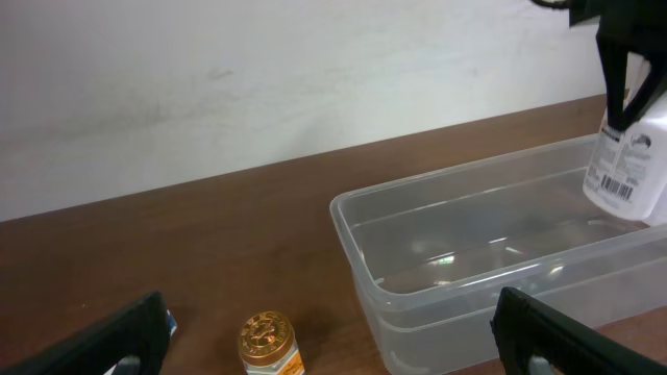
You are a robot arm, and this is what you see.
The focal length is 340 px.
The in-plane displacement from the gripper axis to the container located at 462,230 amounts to 5in to the right and 5in down.
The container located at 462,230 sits 11in from the gripper's fingertips.
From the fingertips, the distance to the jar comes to 6in.
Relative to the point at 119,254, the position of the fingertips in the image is lower.
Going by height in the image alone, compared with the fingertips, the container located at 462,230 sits higher.
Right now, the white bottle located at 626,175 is 11in from the gripper tips.
